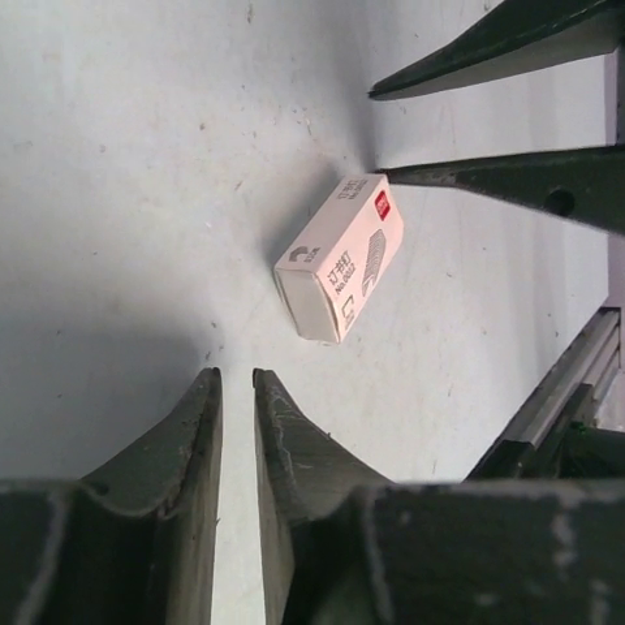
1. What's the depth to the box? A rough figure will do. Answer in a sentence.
The camera is 7 in from the box.
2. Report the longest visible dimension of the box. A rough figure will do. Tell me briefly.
Somewhere around 2 in.
